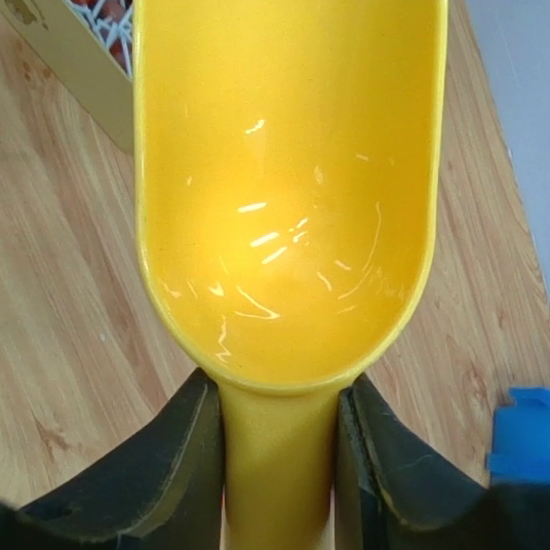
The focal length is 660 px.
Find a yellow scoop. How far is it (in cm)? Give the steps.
Position in the image: (289, 43)
Opposite edges: (157, 308), (413, 308)
Size in pixels = 413 - 157 = 256 px
Physical size ~ 5.0 cm
Distance from the camera = focal length * physical size / size in pixels = 660 * 5.0 / 256 = 12.9 cm
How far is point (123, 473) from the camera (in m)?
0.09
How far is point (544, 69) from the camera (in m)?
0.58
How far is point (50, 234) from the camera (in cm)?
35.1
